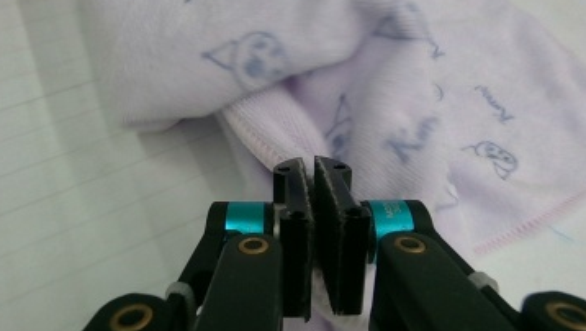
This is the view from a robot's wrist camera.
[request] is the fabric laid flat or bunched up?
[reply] It's bunched up, with loose folds and wrinkles.
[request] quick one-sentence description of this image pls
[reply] A black robot gripper with teal accents is in front of a crumpled pale lavender cloth with blue cartoon drawings, lying on a whitish surface.
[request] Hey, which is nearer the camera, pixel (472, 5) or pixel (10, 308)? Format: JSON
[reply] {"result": "pixel (10, 308)"}
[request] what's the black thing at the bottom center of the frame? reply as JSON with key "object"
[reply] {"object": "robot gripper"}
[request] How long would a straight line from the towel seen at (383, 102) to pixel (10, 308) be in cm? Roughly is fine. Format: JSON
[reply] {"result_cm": 16}
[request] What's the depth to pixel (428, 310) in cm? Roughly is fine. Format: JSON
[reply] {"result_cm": 6}
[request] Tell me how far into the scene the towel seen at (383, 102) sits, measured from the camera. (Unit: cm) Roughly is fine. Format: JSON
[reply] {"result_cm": 13}
